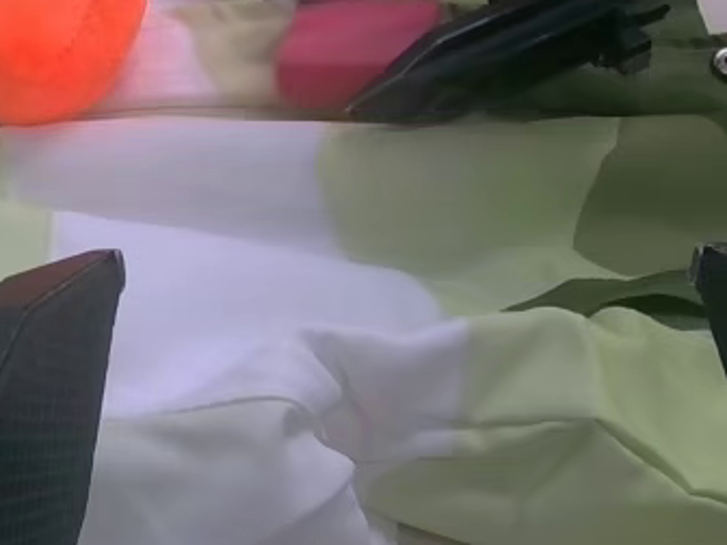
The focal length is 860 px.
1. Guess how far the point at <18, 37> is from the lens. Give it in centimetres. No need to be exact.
22 centimetres
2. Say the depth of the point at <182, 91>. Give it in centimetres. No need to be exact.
26 centimetres
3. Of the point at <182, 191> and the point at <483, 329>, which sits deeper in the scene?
the point at <182, 191>
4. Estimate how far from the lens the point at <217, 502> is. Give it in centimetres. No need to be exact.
15 centimetres
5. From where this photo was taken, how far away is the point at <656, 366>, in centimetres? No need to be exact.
19 centimetres
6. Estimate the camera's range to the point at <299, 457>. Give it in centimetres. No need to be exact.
15 centimetres
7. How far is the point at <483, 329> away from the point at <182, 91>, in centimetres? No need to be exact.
14 centimetres
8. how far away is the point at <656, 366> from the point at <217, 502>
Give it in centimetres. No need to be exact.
10 centimetres
